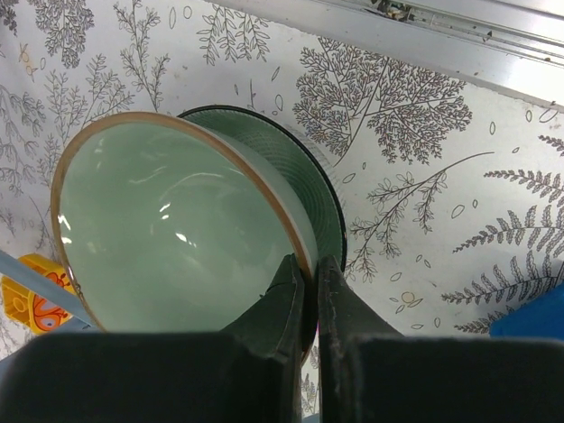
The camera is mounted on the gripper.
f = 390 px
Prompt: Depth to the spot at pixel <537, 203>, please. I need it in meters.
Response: 0.174 meters.

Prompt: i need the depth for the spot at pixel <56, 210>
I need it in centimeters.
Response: 16.6 centimeters.

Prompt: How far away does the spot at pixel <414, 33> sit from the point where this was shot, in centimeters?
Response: 18.0 centimeters.

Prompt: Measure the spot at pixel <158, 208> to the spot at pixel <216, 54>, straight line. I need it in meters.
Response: 0.101 meters.

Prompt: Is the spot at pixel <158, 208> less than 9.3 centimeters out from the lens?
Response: No.

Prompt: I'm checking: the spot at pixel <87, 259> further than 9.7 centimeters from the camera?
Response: Yes.

